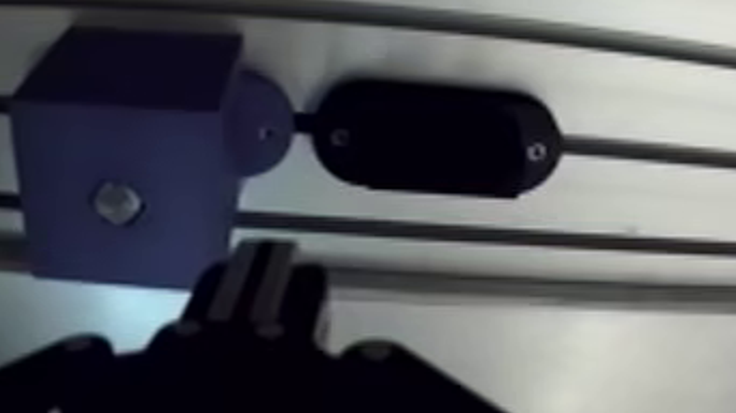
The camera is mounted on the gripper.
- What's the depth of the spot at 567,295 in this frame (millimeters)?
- The spot at 567,295 sits about 390 millimetres away.
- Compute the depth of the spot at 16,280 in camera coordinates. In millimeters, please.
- Roughly 370 millimetres.
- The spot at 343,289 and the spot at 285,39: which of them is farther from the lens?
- It's the spot at 343,289.
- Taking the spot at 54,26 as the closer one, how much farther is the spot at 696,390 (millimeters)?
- It's 101 millimetres deeper.
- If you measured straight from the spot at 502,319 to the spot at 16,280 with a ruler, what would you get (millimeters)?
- About 235 millimetres.
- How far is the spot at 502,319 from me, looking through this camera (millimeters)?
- The camera is 388 millimetres from the spot at 502,319.
